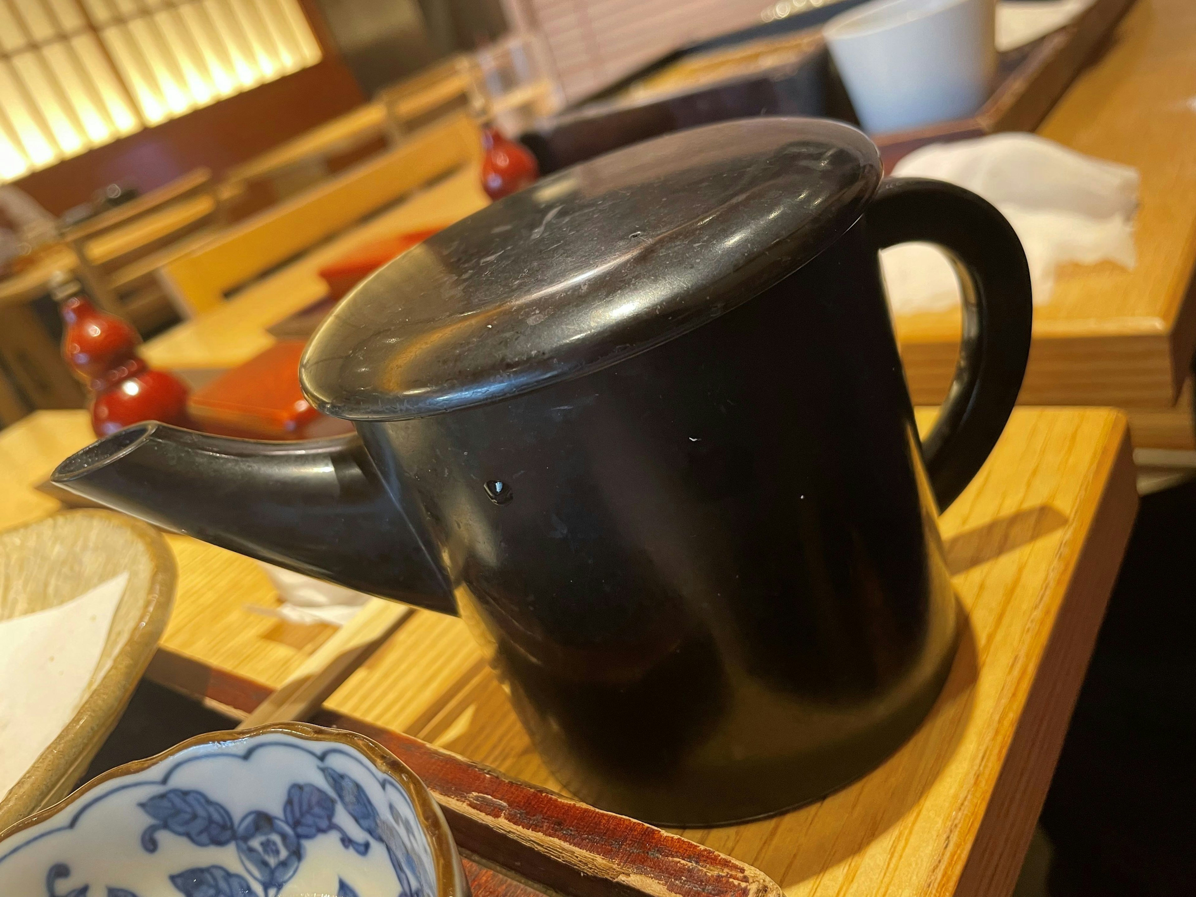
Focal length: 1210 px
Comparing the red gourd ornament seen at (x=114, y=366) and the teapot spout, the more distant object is the red gourd ornament.
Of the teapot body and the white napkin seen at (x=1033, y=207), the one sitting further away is the white napkin.
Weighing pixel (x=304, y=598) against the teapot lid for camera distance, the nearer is the teapot lid.
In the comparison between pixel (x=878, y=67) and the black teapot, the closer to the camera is the black teapot.
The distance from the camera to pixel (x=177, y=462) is 289 mm.
